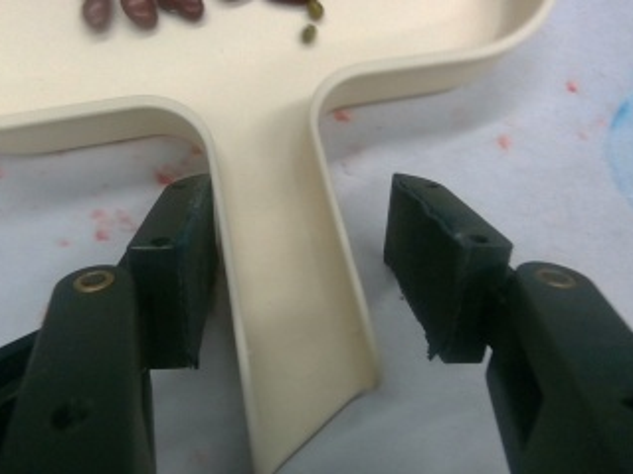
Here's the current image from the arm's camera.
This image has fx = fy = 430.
State how much farther from the camera the surface at (546, 91) is than the surface at (242, 283). Report lengths in cm.

It's 3.3 cm farther away.

Is the surface at (242, 443) or is the surface at (531, 257) the farther one from the camera?

The surface at (531, 257) lies farther out.

How much farther away does the surface at (566, 32) sit than the surface at (404, 411), in cm?

The surface at (566, 32) is 3.4 cm farther back.

Range to the surface at (91, 145), in cm?

Somewhere near 10.9 cm.

